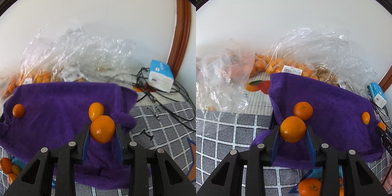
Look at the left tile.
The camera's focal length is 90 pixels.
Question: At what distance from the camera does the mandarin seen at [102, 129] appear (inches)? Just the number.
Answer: 3.9

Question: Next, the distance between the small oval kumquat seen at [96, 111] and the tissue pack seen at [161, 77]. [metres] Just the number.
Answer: 0.229

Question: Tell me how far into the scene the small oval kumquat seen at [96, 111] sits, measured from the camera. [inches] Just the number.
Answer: 7.0

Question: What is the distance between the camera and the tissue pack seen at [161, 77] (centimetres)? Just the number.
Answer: 23.7

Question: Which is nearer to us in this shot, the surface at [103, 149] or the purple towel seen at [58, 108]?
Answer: surface at [103, 149]

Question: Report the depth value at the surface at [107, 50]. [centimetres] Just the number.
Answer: 24.7

